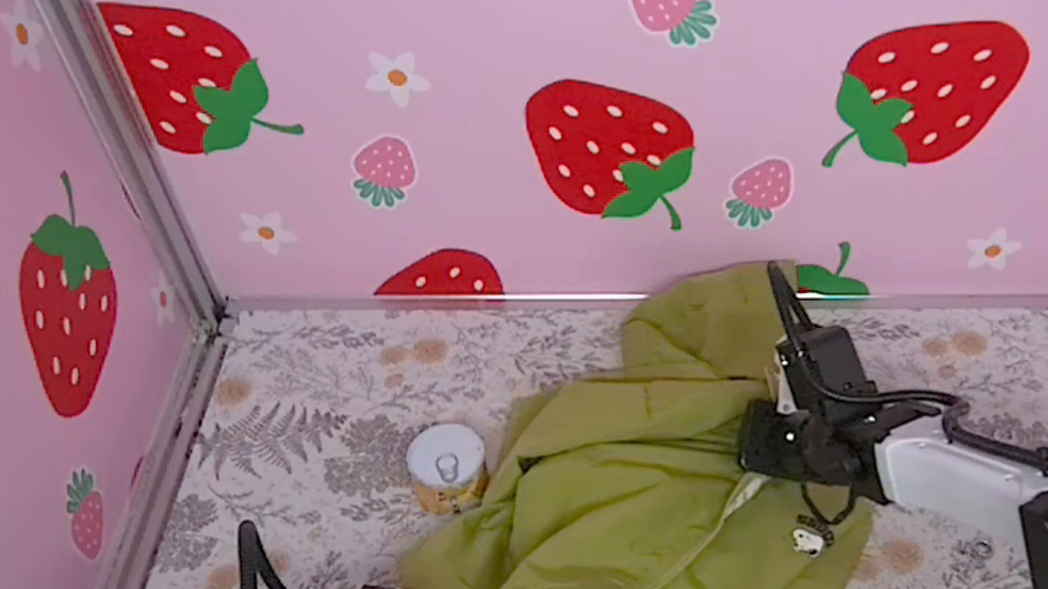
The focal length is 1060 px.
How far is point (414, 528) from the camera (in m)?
1.05
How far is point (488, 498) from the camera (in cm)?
102.7
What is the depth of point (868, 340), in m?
1.21
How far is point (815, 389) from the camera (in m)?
0.85
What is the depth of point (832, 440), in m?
0.85
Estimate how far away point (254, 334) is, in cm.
121.7
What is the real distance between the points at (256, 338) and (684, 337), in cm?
49.1
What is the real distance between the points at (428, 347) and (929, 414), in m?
0.62
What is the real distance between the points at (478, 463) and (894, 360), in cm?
48.2
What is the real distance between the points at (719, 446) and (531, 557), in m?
0.23
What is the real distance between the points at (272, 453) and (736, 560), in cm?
50.3
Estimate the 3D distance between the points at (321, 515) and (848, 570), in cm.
52.3
